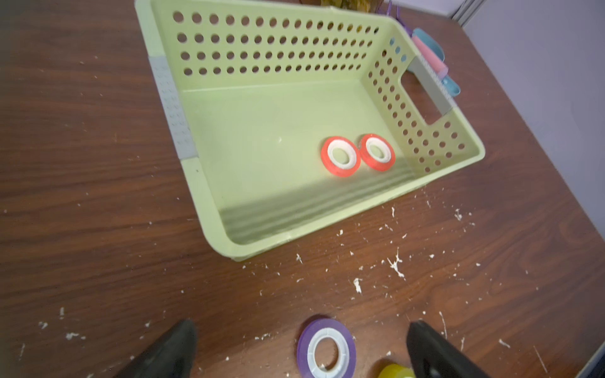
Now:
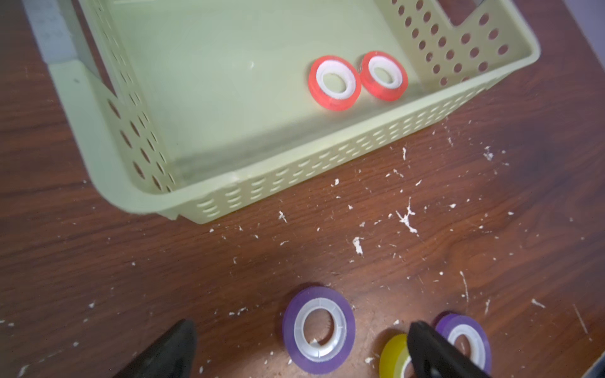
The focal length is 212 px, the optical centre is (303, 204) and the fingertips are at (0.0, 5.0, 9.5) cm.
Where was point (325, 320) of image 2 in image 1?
[331, 348]
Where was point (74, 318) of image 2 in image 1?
[133, 335]
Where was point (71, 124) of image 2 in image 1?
[194, 200]
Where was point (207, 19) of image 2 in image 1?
[247, 104]
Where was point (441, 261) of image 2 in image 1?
[424, 302]
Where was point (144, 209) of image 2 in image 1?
[234, 254]
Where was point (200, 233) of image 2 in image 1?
[235, 269]
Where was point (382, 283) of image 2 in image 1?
[376, 318]
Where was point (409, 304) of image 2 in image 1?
[398, 338]
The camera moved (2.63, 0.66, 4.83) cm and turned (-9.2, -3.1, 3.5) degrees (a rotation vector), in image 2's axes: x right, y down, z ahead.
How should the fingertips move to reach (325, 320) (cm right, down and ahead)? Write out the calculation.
Same point in image 1: (331, 348)
Lens distortion: small
With the camera's turn undone = (331, 348) rotated by (9.2, 3.1, -3.5) degrees = (347, 302)
Disparity in x = 347 − 325 = 22 px
Pixels from centre = 347 − 303 = 44 px
Depth = (focal length × move right − pixels from centre × move ahead) / disparity = (212 × 2.63 − 44 × 4.83) / 22 = (557.56 − 212.52) / 22 = 345.04 / 22 = 15.7 cm
Right of the camera ≈ 1.7 cm
Down from the camera ≈ 8.0 cm
From the fingertips = (right, down, depth) − fingertips = (1.7, 8.0, 15.7) − (0.0, 5.0, 9.5) = (1.7, 3.0, 6.2) cm
Between the fingers? no
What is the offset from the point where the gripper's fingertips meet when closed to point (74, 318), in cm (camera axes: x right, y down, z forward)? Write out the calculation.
Same point in image 1: (133, 335)
Lens distortion: small
With the camera's turn undone = (133, 335) rotated by (9.2, 3.1, -3.5) degrees = (170, 296)
Disparity in x = 170 − 74 = 96 px
Pixels from centre = 170 − 303 = -133 px
Depth = (focal length × move right − pixels from centre × move ahead) / disparity = (212 × 2.63 − (-133) × 4.83) / 96 = (557.56 − (-642.39)) / 96 = 1199.95 / 96 = 12.5 cm
Right of the camera ≈ -13.6 cm
Down from the camera ≈ 6.3 cm
From the fingertips = (right, down, depth) − fingertips = (-13.6, 6.3, 12.5) − (0.0, 5.0, 9.5) = (-13.6, 1.3, 3.0) cm
Between the fingers? no
